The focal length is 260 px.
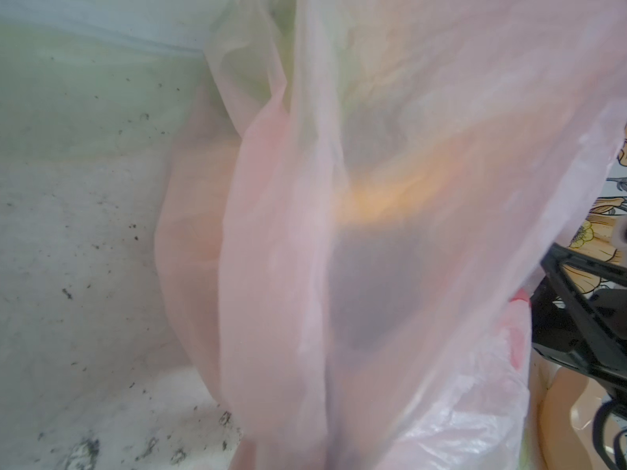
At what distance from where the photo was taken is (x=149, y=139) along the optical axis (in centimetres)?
13.1

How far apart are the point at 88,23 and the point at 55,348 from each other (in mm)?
134

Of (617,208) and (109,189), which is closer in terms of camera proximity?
(109,189)

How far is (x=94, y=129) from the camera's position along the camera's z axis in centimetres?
11.8

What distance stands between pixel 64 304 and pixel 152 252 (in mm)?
35

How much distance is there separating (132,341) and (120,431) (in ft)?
0.108

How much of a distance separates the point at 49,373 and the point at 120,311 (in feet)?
0.093

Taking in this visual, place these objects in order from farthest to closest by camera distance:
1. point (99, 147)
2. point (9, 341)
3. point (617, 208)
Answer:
point (617, 208)
point (99, 147)
point (9, 341)

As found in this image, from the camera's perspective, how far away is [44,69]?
0.110 meters

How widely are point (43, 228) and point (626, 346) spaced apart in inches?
11.70

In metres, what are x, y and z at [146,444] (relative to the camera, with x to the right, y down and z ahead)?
(-0.072, 0.085, 0.117)

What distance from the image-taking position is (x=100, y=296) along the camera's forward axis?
0.113 meters

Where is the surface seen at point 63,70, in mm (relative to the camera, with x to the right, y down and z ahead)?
(-109, -67, 113)

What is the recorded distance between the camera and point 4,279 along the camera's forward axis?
0.097 metres

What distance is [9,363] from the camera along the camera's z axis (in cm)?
9.6

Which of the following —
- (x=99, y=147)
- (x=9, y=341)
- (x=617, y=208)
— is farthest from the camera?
(x=617, y=208)

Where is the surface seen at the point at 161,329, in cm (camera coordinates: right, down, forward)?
(-7.1, 4.1, 12.5)

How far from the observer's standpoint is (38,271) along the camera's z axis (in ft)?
0.337

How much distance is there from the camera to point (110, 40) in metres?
0.125

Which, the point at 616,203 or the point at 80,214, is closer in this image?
the point at 80,214

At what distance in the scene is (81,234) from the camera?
11.2cm

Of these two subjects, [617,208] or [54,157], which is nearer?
[54,157]

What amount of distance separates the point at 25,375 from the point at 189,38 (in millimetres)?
164
